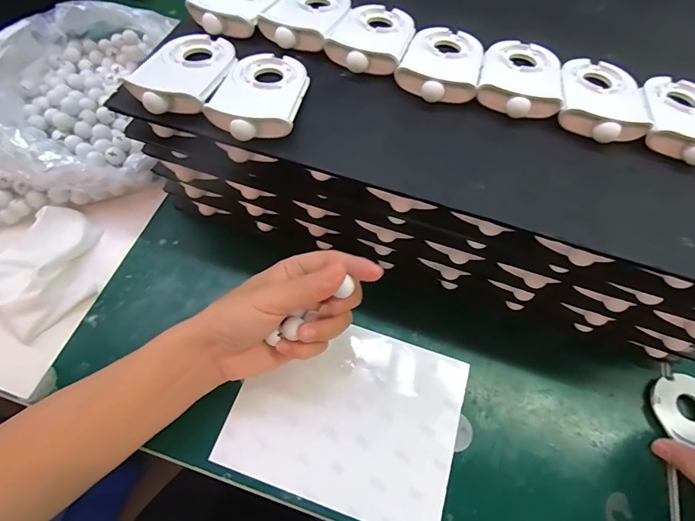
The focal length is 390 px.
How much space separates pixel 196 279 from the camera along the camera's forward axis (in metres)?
0.366

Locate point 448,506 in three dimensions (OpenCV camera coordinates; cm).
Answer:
(7.3, 17.8, 28.5)

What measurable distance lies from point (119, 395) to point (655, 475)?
1.301 ft

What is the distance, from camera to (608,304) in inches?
11.67

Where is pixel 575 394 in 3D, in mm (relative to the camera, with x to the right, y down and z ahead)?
(189, 111, 327)

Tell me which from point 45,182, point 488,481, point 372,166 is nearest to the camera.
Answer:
point 372,166

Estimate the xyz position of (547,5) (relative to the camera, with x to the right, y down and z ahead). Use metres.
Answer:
(0.184, -0.235, 0.363)

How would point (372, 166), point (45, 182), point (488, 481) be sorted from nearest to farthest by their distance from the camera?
1. point (372, 166)
2. point (488, 481)
3. point (45, 182)

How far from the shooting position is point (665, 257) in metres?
0.234

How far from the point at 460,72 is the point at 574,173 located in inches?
4.28

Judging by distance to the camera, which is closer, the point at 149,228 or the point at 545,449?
the point at 545,449

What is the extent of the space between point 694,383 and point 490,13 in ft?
1.195

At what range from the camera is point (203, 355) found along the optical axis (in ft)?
0.870

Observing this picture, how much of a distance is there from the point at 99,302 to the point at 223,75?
22.2 centimetres

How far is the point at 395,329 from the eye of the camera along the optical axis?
1.150 feet

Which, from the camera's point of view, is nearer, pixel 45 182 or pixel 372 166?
pixel 372 166

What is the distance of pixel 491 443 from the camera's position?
1.007ft

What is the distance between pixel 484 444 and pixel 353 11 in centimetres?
36.4

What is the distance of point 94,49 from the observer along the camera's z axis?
46.3cm

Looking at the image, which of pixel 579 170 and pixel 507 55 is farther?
pixel 507 55

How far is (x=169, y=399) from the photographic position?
271 mm

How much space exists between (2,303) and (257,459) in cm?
23.9

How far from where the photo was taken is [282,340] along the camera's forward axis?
27.7 centimetres
